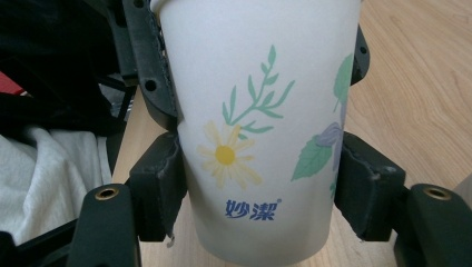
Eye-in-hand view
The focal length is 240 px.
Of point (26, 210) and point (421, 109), point (26, 210) is higher.
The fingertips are 0.096 m off the tabletop.
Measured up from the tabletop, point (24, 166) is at 0.036 m.
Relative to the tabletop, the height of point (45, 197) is 0.028 m.
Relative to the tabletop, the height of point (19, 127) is 0.025 m.
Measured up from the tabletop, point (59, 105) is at 0.018 m.
